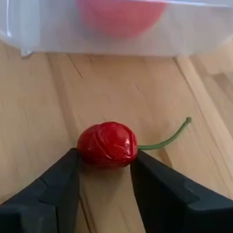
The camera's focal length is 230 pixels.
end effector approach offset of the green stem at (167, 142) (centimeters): 1.4
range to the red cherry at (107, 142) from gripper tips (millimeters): 19
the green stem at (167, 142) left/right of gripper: right
